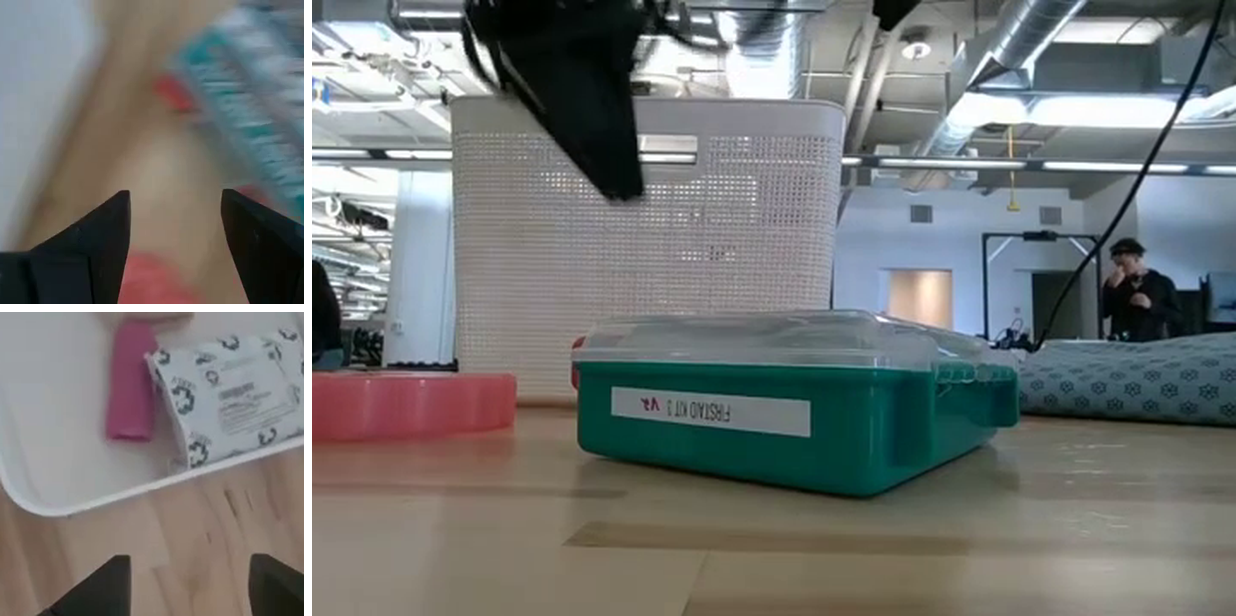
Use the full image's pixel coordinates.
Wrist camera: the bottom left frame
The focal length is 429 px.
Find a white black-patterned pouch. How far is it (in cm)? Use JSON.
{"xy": [241, 389], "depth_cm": 39.4}
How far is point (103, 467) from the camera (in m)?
0.416
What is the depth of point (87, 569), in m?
0.402
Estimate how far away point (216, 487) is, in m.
0.445
